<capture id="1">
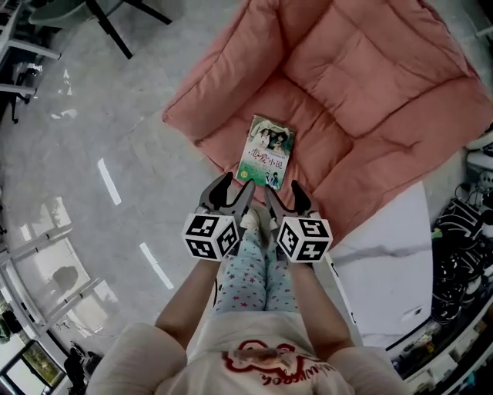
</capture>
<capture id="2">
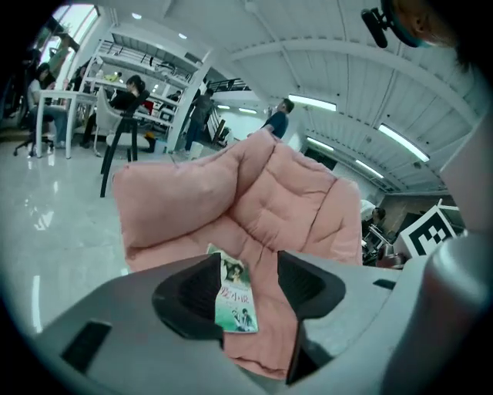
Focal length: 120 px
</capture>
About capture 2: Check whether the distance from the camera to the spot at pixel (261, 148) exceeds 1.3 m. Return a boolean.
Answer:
false
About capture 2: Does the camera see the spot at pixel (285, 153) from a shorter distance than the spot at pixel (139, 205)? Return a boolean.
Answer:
false
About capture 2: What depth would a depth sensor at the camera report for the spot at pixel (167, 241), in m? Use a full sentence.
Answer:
The spot at pixel (167, 241) has a depth from the camera of 0.220 m.
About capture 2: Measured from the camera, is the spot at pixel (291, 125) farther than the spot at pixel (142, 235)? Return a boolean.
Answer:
true
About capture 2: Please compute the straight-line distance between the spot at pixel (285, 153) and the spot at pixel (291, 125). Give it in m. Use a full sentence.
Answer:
As the crow flies, the spot at pixel (285, 153) to the spot at pixel (291, 125) is 4.682 m.
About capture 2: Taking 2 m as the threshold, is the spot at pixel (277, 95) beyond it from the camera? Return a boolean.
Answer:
true
